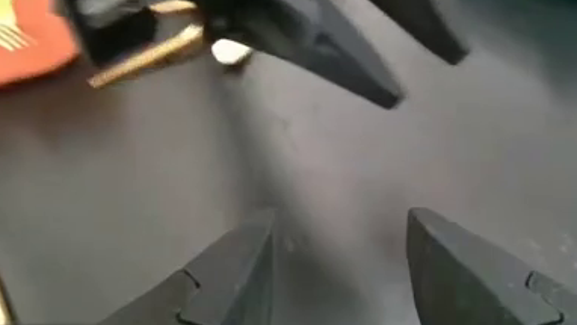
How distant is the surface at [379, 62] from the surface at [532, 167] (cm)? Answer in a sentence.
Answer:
The distance of the surface at [532, 167] from the surface at [379, 62] is about 14.8 cm.
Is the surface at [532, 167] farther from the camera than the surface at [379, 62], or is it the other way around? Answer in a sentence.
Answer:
Ranking the surface at [532, 167] and the surface at [379, 62] by depth, the farther comes out as the surface at [532, 167].
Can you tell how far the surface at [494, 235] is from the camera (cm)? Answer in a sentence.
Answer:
The depth of the surface at [494, 235] is 24.1 cm.
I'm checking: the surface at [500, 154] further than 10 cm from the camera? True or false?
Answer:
true
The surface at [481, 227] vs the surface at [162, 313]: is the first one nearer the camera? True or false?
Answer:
false
